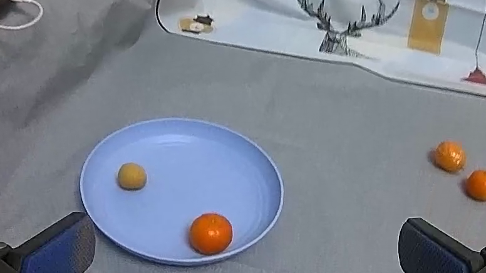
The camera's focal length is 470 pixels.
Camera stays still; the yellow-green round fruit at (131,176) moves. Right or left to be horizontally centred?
right
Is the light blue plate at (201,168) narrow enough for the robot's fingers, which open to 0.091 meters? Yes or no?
no
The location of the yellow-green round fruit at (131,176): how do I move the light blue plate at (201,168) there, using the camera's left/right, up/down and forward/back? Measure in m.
0.064 meters left, 0.003 meters down, 0.045 meters back
